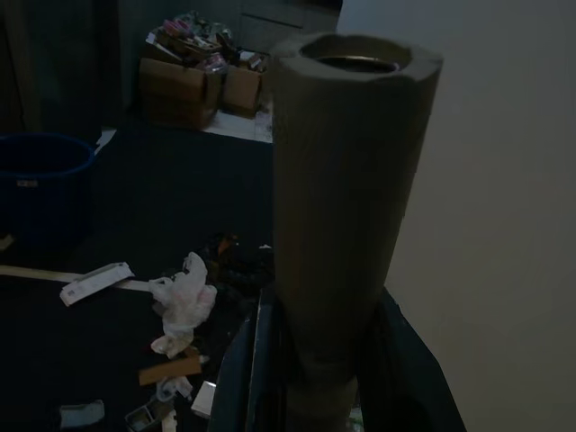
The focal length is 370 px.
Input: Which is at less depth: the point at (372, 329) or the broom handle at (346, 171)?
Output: broom handle at (346, 171)
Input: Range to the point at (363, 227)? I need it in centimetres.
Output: 6.1
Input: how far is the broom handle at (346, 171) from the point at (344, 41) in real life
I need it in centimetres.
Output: 2.8
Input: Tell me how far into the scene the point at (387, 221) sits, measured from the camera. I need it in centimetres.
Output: 6.3
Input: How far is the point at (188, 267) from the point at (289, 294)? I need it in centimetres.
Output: 80.1
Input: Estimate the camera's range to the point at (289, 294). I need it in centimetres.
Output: 7.4
